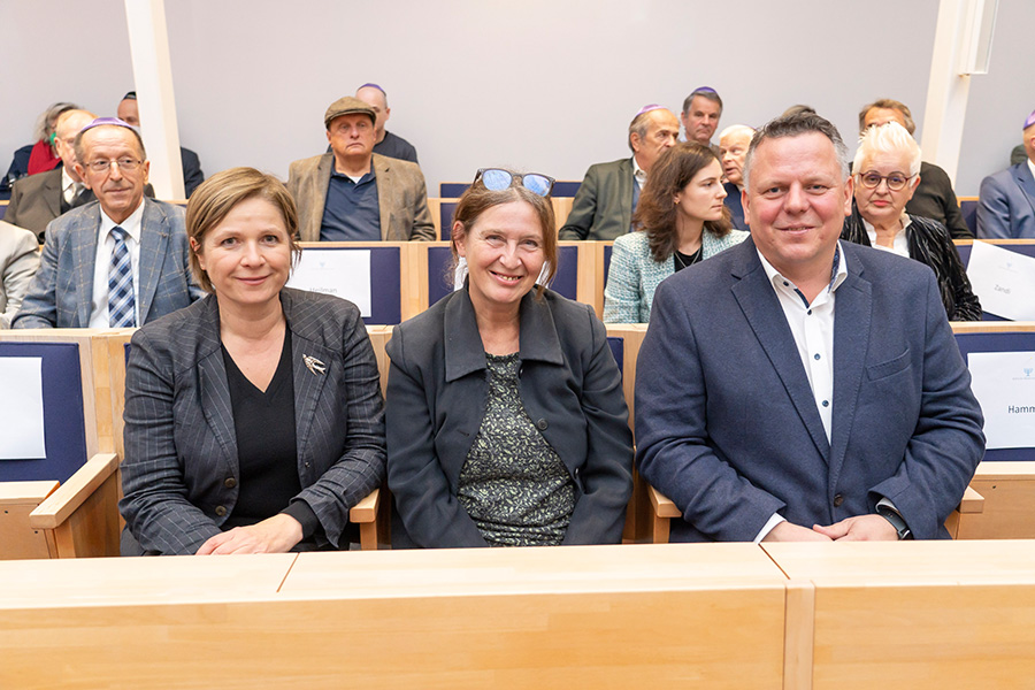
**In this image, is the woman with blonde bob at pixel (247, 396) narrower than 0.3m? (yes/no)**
no

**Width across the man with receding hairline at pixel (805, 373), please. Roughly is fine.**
Approximately 0.6m.

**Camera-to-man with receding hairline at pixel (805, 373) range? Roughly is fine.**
Estimated at 2.2m.

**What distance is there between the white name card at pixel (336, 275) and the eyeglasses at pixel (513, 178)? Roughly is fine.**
Roughly 1.2m in a straight line.

